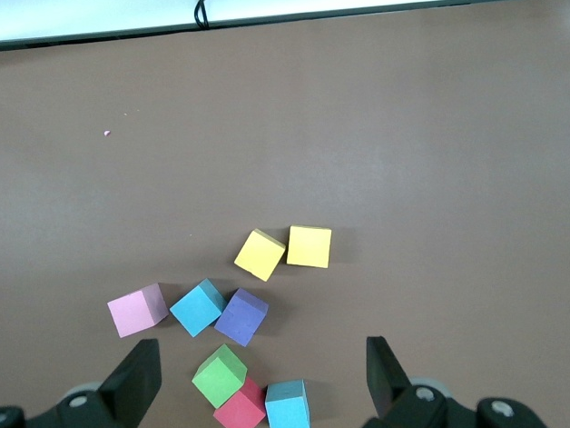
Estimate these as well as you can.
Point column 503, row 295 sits 59 cm from the camera.
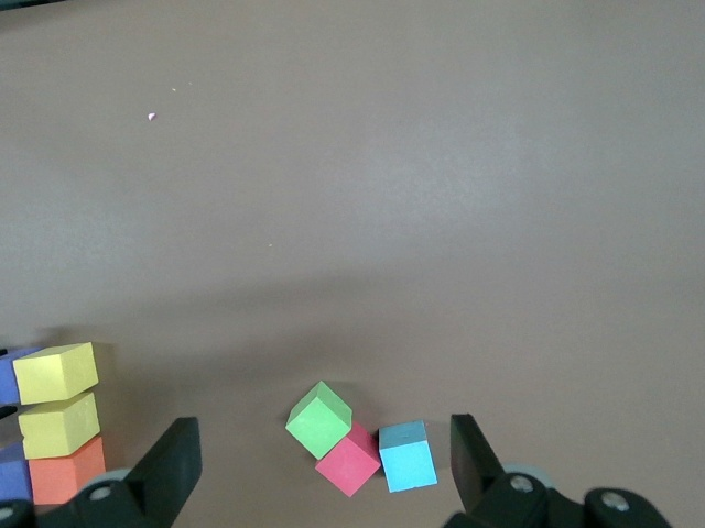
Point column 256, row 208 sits 57 cm from the camera.
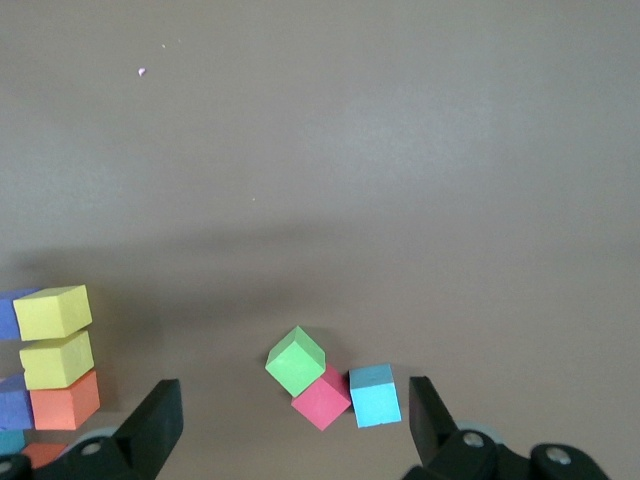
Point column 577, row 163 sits 53 cm from the camera.
